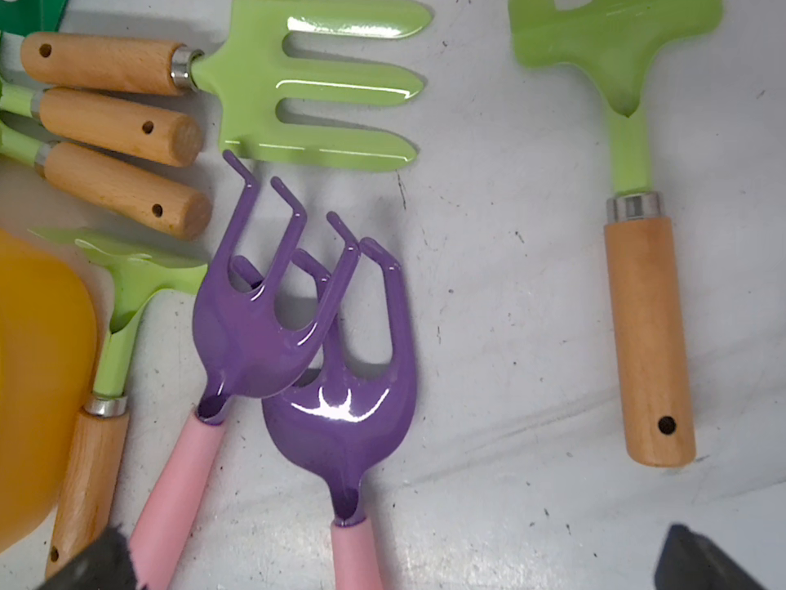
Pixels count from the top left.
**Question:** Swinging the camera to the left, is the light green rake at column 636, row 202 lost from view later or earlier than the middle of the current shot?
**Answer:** earlier

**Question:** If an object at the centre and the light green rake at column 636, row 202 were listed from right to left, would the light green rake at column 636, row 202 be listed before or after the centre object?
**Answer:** before

